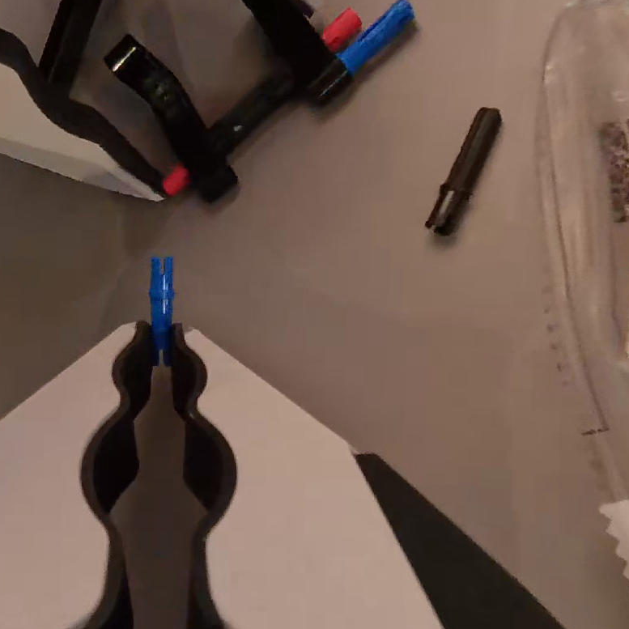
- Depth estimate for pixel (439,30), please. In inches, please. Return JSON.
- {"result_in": 5.9}
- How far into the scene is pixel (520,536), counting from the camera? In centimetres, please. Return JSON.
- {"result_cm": 12.1}
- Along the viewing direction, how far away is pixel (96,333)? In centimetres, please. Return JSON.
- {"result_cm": 16.9}
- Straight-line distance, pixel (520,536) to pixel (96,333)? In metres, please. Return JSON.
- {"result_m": 0.111}
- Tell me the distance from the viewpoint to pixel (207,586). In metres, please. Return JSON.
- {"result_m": 0.070}
